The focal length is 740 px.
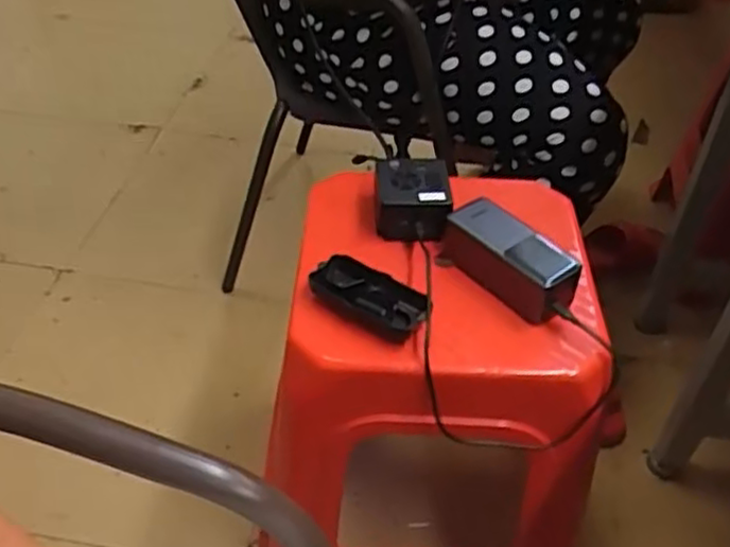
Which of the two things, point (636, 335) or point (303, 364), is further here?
point (636, 335)

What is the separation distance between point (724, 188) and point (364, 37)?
0.619 metres

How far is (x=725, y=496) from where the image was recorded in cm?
112.8

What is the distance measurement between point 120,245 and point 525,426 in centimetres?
118.2

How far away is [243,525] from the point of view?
1006 mm

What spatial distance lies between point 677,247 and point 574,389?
2.418ft

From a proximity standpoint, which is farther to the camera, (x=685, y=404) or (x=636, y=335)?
(x=636, y=335)

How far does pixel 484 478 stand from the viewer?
1017 mm

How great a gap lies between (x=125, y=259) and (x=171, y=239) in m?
0.133

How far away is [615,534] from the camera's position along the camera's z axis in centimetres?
102.9

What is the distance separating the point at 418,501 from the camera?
1.040 metres

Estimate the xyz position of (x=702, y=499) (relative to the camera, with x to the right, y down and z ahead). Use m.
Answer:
(0.514, 0.345, 1.116)

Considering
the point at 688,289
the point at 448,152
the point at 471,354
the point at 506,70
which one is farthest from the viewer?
the point at 688,289

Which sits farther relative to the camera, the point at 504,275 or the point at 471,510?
the point at 471,510

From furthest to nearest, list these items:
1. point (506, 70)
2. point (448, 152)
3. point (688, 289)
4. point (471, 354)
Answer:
1. point (688, 289)
2. point (448, 152)
3. point (506, 70)
4. point (471, 354)

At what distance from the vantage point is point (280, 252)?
1786mm

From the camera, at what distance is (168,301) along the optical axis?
4.770 ft

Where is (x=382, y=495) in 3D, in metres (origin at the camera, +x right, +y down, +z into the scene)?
(0.025, 0.318, 1.049)

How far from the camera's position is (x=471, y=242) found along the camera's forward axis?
72.6 cm

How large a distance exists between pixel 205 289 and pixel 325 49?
0.580 m

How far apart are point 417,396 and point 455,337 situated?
6.3 cm

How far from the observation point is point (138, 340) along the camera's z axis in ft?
4.440

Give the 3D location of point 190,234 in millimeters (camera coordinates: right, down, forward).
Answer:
(-378, -84, 1610)
